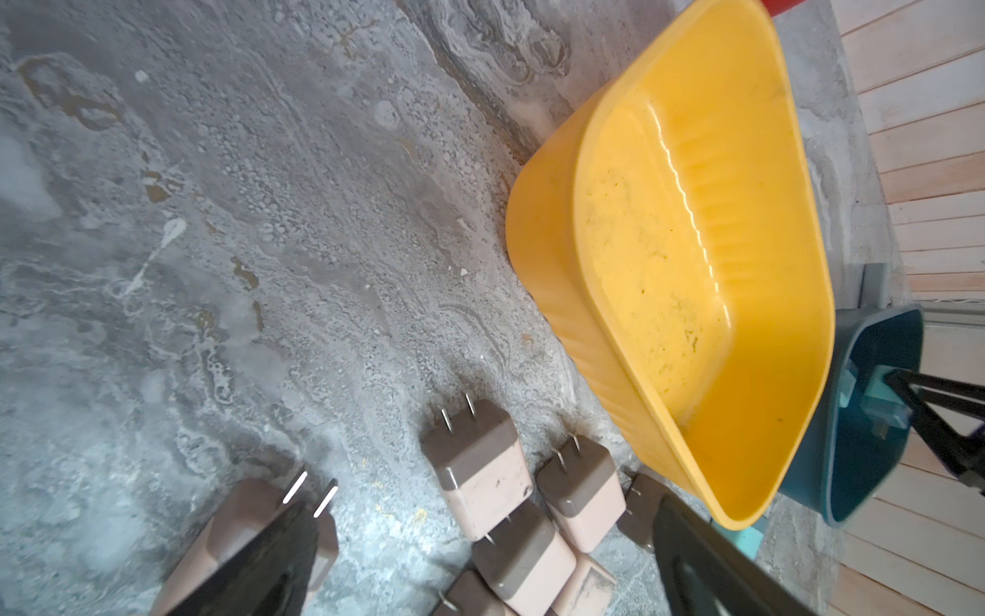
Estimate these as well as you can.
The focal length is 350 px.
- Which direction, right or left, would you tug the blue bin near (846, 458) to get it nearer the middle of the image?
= left
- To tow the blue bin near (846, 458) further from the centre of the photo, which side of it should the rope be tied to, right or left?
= right
